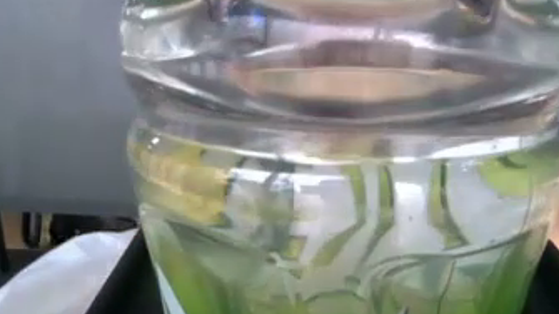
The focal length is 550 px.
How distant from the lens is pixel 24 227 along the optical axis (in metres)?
0.695

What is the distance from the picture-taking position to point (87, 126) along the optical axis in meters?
0.537

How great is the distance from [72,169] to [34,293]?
268 millimetres

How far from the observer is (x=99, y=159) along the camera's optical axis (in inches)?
20.96

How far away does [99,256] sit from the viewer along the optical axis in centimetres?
30.6

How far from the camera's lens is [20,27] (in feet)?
1.825

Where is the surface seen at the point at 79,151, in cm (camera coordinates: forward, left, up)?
(53.7, 19.3, 0.4)

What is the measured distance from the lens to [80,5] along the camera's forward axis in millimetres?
542

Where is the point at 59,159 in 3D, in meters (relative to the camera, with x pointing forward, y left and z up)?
(0.541, 0.214, -0.004)

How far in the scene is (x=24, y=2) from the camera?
0.554 m

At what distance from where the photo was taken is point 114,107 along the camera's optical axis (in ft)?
1.747

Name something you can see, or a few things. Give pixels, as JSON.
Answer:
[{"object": "green-labelled bottle", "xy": [344, 301]}]
